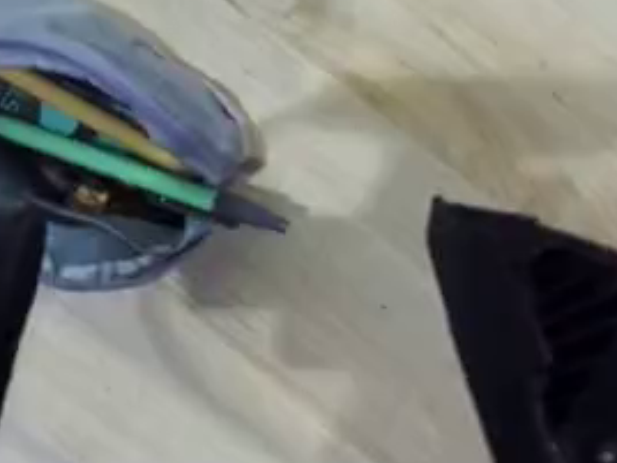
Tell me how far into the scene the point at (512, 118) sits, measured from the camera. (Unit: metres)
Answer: Roughly 0.408 m.
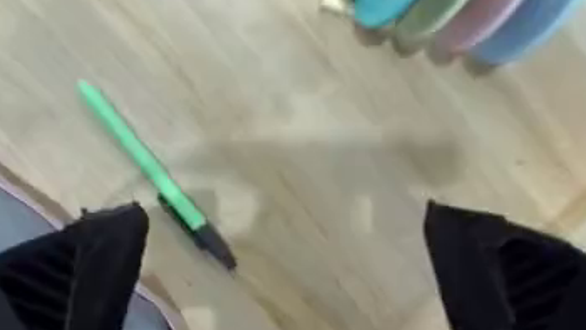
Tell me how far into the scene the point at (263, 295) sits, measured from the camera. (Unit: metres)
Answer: Roughly 0.384 m.
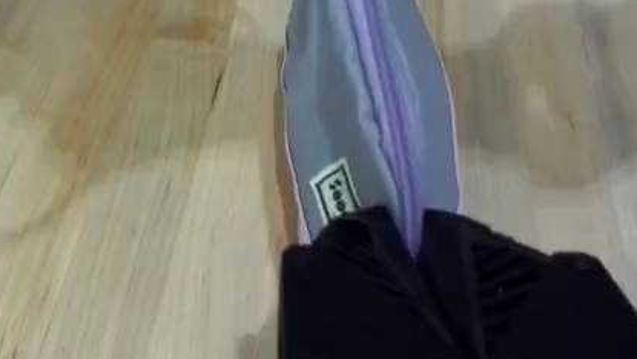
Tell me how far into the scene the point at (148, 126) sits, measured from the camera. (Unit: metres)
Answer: Roughly 0.297 m.
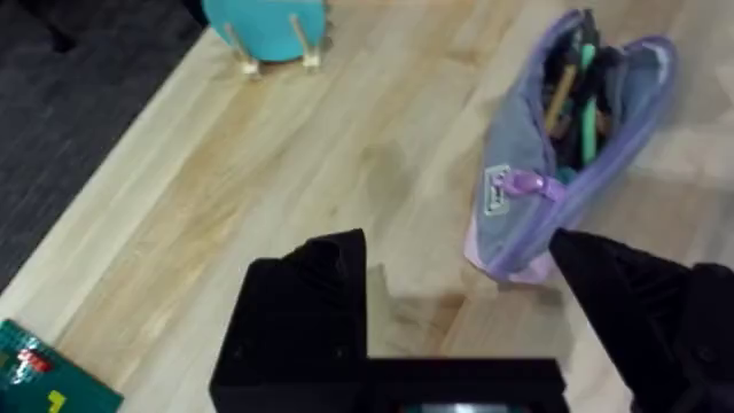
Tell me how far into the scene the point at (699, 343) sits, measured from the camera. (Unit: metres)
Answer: Roughly 0.136 m.
